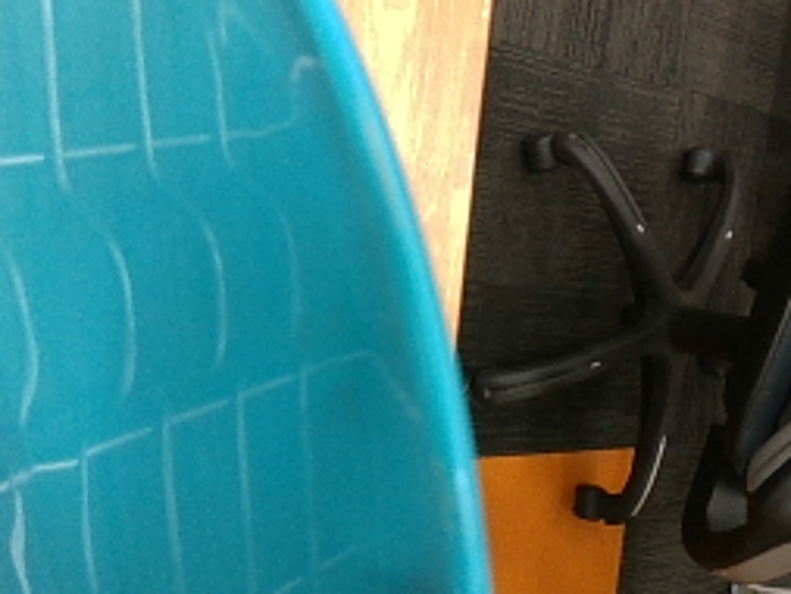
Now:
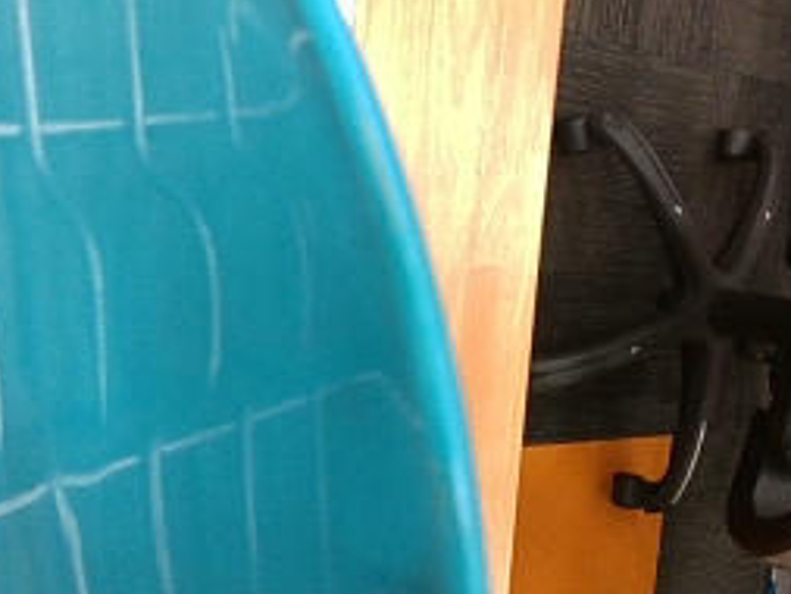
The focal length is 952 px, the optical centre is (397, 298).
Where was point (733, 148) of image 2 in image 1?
[697, 168]
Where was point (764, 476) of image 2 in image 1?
[718, 491]
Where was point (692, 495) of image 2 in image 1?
[652, 508]
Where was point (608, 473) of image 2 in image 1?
[570, 485]
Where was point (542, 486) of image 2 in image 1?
[504, 497]
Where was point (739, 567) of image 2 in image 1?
[698, 580]
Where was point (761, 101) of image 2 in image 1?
[726, 122]
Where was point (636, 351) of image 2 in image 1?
[596, 366]
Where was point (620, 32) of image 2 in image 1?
[588, 54]
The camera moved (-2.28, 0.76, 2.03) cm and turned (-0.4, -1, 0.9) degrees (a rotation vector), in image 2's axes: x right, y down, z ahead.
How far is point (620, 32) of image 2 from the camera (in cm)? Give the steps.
Match in image 1: (588, 54)
Lens distortion: small
With the camera's turn undone = (588, 54) rotated by (0.4, 1, -0.9) degrees = (602, 43)
Shift in x = 602 − 620 = -18 px
Pixels from centre = 602 − 397 = 205 px
Depth = (focal length × move right − pixels from centre × move ahead) / shift = (952 × (-2.28) − 205 × 2.03) / (-18) = (-2170.56 − 416.15) / (-18) = -2586.71 / (-18) = 143.7 cm
